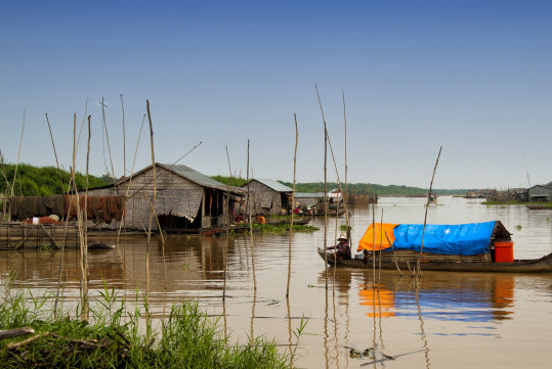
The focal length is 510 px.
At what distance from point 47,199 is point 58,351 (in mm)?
20574

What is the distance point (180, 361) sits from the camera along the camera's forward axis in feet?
12.5

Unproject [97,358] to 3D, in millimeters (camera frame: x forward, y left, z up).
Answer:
(3631, 1276, -1249)

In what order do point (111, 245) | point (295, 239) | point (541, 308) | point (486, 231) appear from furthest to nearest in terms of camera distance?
point (295, 239) > point (111, 245) > point (486, 231) > point (541, 308)

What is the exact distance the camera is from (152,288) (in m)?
10.5

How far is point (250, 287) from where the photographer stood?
10980 mm

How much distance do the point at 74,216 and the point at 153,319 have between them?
55.2 ft

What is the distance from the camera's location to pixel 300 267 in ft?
47.7

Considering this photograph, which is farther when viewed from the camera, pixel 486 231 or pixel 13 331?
pixel 486 231

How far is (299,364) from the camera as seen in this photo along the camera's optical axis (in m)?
5.82

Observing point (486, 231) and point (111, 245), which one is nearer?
point (486, 231)

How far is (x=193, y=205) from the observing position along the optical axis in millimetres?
22599

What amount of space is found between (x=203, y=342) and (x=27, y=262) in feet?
42.1

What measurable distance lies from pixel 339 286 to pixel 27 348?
8.38 metres

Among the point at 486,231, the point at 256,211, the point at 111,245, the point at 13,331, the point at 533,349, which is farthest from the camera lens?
the point at 256,211

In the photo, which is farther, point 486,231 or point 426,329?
point 486,231

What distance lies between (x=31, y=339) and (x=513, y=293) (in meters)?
9.35

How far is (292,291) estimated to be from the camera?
10702 mm

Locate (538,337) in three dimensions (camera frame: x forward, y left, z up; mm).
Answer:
(6926, -3648, -2138)

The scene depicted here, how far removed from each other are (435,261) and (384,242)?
4.41ft

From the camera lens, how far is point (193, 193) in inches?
904

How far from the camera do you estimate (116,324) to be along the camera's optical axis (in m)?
4.26

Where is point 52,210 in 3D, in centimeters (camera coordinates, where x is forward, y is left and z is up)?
(2230, 974, -113)
